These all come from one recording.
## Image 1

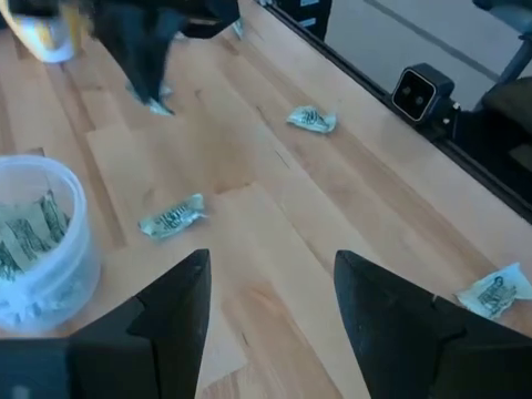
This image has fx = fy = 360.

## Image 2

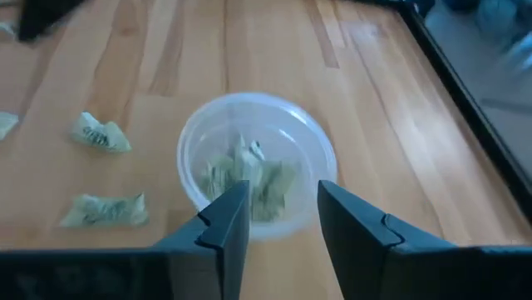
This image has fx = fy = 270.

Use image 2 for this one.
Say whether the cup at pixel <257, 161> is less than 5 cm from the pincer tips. no
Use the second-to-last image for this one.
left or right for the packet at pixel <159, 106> left
